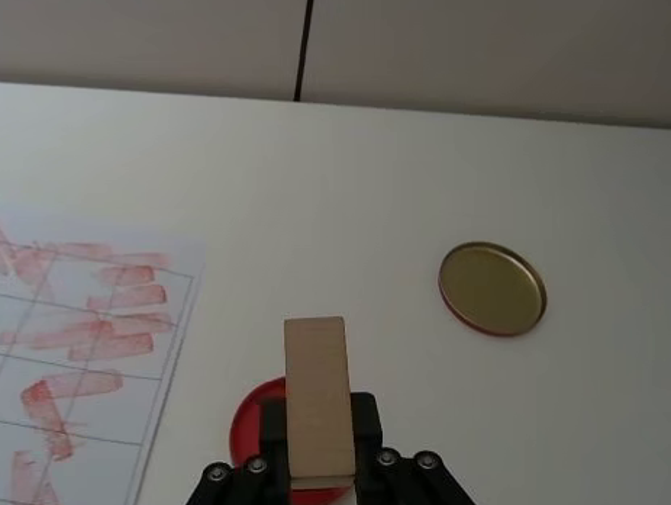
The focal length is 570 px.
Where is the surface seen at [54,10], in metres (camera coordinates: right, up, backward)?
(-0.181, 0.155, -0.358)

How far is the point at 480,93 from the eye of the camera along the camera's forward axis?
17.47 inches

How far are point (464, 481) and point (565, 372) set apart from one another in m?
0.094

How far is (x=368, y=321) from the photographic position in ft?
1.059

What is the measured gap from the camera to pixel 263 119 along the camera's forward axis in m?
0.404

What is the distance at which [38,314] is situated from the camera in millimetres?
288

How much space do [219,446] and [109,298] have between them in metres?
0.101

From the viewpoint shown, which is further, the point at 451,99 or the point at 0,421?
the point at 451,99

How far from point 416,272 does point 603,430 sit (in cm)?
13.3

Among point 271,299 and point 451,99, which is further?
point 451,99

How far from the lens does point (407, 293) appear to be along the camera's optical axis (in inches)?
13.35

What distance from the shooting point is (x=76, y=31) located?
0.369m

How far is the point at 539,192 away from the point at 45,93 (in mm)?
352

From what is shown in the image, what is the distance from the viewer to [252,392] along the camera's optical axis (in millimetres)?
279

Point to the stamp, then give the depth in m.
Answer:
(315, 395), 0.162 m

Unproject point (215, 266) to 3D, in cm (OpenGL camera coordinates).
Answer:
(-6.9, -0.8, -32.5)

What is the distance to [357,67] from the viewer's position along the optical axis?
413 mm

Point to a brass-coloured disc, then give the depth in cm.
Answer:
[494, 290], 34.9 cm

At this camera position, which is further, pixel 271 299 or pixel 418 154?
pixel 418 154
